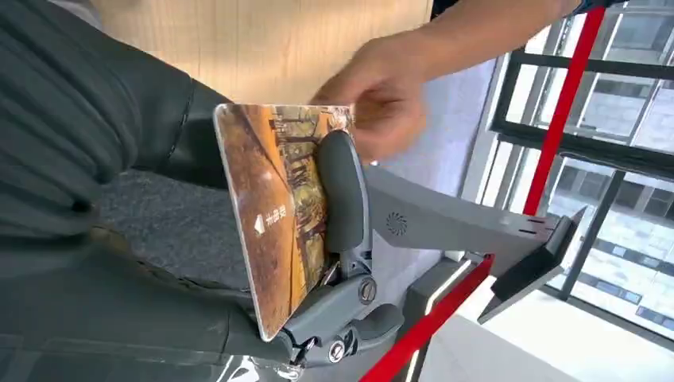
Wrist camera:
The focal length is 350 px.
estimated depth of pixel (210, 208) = 4.1ft.
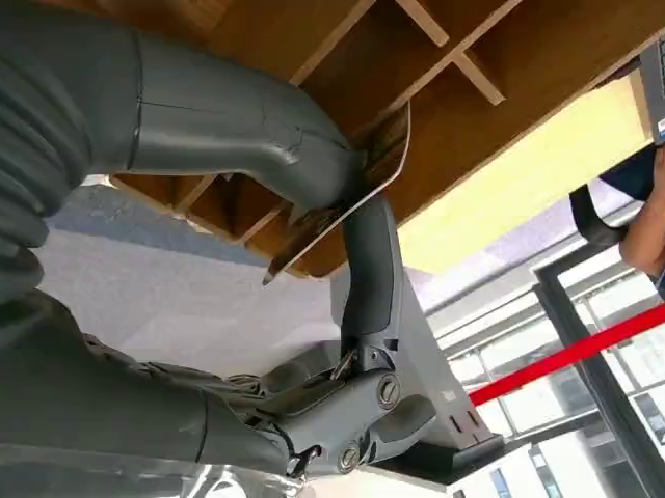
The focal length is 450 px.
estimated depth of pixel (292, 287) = 7.6ft.
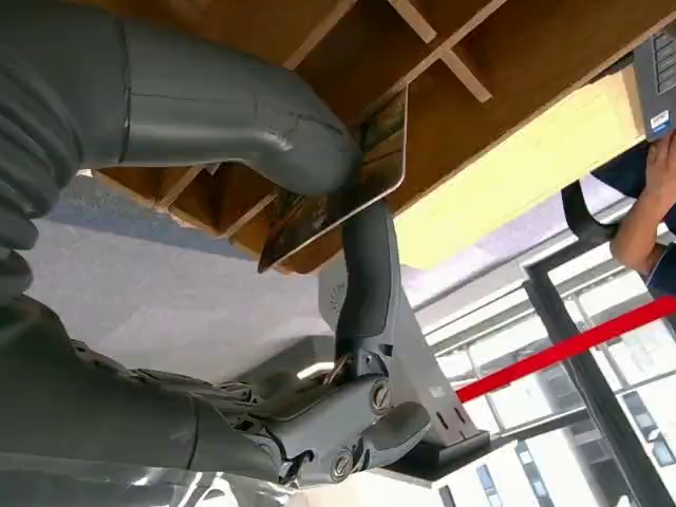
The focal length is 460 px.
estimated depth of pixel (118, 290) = 6.5ft.
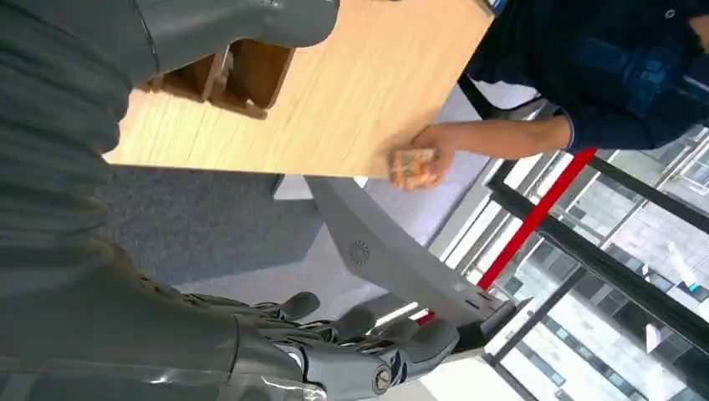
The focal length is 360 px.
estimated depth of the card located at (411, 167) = 1.9ft.
